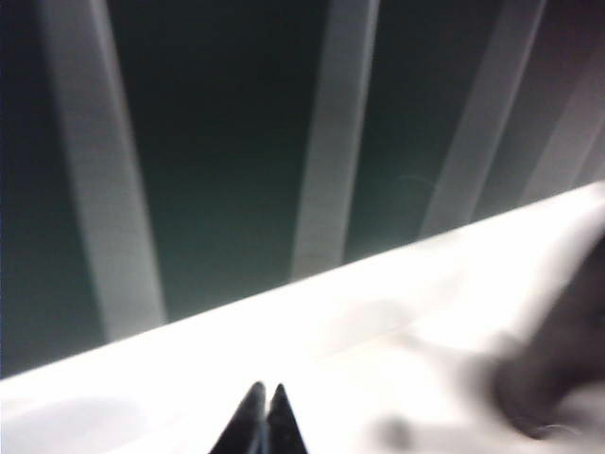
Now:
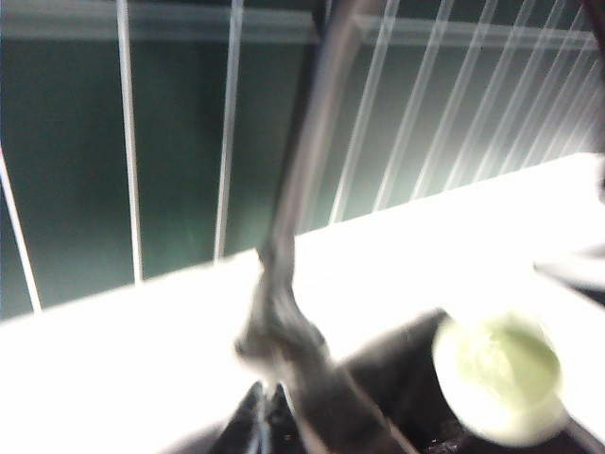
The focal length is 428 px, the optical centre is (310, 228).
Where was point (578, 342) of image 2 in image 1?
out of view
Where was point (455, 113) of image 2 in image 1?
out of view
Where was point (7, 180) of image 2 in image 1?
out of view
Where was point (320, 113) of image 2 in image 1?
out of view
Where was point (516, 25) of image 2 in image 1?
out of view
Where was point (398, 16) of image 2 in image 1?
out of view
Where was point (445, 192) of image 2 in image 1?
out of view
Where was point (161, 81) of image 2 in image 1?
out of view
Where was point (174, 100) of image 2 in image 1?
out of view
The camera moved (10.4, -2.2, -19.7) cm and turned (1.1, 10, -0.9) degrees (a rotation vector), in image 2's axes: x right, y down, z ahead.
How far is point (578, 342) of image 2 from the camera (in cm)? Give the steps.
Same point in image 1: out of view, so can't triangulate
Depth by eye ≈ 52.7 cm
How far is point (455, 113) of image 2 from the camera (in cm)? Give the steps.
Same point in image 1: out of view, so can't triangulate
Depth by eye ≈ 54.5 cm
